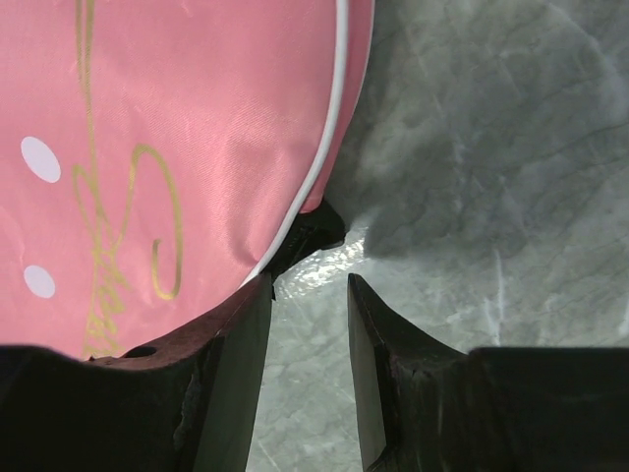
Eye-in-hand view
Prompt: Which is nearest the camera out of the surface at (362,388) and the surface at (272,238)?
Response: the surface at (362,388)

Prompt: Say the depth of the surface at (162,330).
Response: 20.1 cm

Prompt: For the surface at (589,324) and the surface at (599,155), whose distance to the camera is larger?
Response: the surface at (589,324)

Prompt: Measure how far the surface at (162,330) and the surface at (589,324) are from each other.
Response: 19.5 cm

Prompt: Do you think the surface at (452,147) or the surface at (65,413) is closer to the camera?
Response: the surface at (65,413)

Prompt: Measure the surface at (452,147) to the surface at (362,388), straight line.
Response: 8.4 cm

